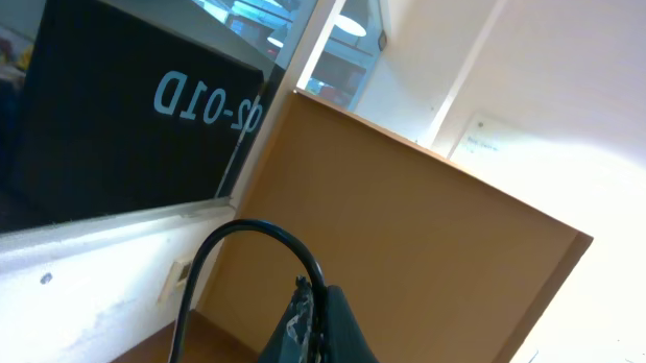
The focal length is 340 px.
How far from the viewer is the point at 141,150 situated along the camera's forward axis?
2.156 feet

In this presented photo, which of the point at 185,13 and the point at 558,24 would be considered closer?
the point at 185,13

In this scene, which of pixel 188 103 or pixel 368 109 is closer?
pixel 188 103

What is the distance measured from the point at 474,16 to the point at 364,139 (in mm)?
1518

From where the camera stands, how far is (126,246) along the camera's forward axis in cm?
67.5

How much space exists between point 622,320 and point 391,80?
6.335ft

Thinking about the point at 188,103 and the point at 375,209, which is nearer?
the point at 188,103

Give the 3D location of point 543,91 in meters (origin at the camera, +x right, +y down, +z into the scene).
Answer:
(1.267, -0.519, 1.925)

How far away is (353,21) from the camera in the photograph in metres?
1.748

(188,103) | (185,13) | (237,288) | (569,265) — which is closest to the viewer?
(185,13)

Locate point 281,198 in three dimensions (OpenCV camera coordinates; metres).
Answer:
(-0.126, 0.052, 1.029)

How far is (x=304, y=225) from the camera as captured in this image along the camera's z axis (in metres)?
1.011

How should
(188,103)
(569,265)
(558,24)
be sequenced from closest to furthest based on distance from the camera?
(188,103)
(569,265)
(558,24)

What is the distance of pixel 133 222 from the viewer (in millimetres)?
709

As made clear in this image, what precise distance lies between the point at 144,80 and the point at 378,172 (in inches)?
23.56

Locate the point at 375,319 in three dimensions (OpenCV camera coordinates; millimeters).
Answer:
(149, 395, 962)

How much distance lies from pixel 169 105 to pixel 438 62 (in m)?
1.775

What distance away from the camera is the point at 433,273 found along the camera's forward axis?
912 millimetres

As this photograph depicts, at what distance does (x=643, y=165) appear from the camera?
5.973ft

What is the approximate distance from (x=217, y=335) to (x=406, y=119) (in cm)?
160.4

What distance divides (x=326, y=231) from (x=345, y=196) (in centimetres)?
11.8

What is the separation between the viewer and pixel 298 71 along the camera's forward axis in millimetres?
997

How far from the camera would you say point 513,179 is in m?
2.001
